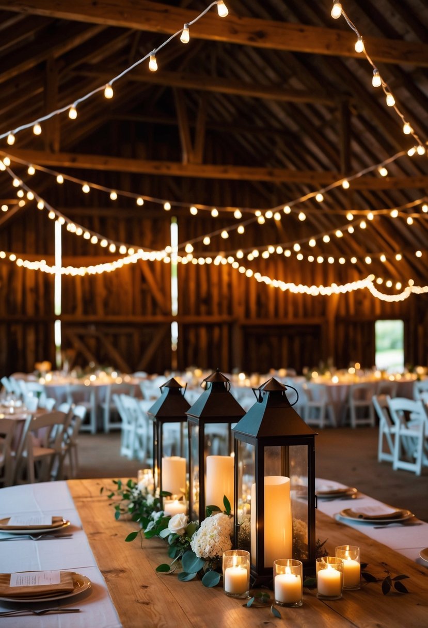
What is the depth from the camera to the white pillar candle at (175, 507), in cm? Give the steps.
Edge pixels: (163, 508), (186, 508)
Physical size parallel to the image plane ≈ 8.8 cm
Size in pixels = 186 − 163 = 23 px
Focal length ≈ 690 px
Distance from the camera = focal length × physical size / size in pixels = 690 × 8.8 / 23 = 264.0 cm
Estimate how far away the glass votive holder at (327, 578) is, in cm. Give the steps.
Edge pixels: (329, 556), (329, 599)
Physical size parallel to the image plane ≈ 12.0 cm
Size in pixels = 599 − 556 = 43 px
Distance from the camera = focal length × physical size / size in pixels = 690 × 12.0 / 43 = 192.6 cm
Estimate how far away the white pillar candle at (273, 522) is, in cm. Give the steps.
Edge pixels: (271, 476), (271, 568)
Physical size parallel to the image plane ≈ 26.7 cm
Size in pixels = 568 − 476 = 92 px
Distance from the camera = focal length × physical size / size in pixels = 690 × 26.7 / 92 = 200.2 cm
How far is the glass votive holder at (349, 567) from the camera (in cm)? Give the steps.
Edge pixels: (347, 545), (349, 590)
Physical size parallel to the image plane ≈ 13.0 cm
Size in pixels = √((349 − 347)² + (590 − 545)²) = 45 px
Distance from the camera = focal length × physical size / size in pixels = 690 × 13.0 / 45 = 199.3 cm
